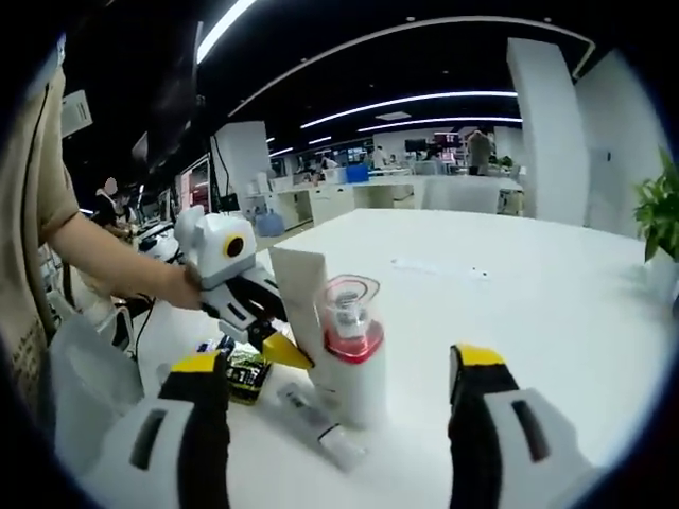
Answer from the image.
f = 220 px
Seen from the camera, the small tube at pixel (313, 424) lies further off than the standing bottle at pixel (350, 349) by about 2.8 centimetres.
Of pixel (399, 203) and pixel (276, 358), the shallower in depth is pixel (276, 358).
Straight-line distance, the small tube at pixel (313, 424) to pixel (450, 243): 58.0 centimetres.
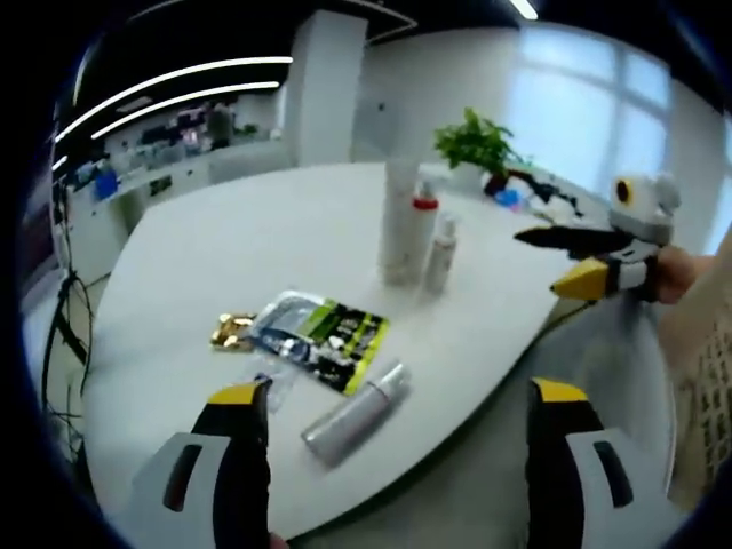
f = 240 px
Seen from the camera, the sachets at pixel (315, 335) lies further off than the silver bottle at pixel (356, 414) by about 9.3 centimetres.
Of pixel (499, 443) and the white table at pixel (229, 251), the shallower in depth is pixel (499, 443).
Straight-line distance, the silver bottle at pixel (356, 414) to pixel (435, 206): 28.6 centimetres.
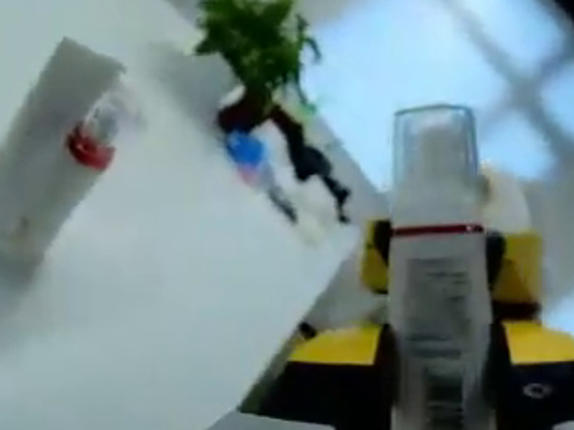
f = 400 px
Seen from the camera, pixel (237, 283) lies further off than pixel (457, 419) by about 50.1 centimetres.
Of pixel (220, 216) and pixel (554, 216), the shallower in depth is pixel (220, 216).
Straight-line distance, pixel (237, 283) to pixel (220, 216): 15.4 centimetres.
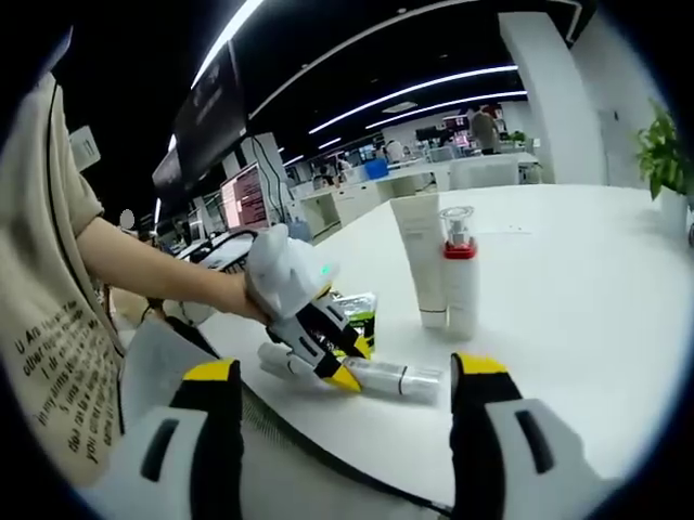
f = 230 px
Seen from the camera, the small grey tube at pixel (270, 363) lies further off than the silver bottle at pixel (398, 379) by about 10.3 centimetres.
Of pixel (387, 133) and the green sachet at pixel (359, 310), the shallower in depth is the green sachet at pixel (359, 310).
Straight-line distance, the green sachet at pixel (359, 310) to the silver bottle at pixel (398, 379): 19.4 centimetres.
